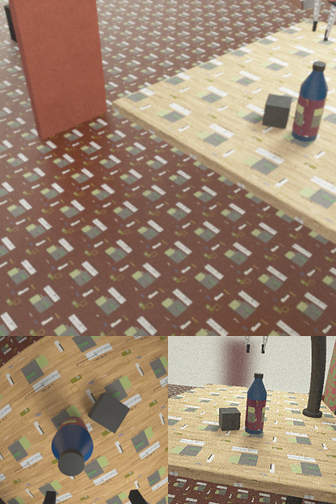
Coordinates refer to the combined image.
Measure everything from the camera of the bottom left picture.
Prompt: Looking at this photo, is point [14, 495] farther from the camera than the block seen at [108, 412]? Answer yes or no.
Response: yes

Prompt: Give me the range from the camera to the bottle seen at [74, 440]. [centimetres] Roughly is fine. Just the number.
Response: 17

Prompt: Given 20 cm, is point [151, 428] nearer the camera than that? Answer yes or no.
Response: no

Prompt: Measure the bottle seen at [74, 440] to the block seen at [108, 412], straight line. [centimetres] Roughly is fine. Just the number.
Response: 13

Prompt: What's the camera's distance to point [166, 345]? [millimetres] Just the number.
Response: 317

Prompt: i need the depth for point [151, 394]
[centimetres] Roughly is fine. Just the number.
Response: 33

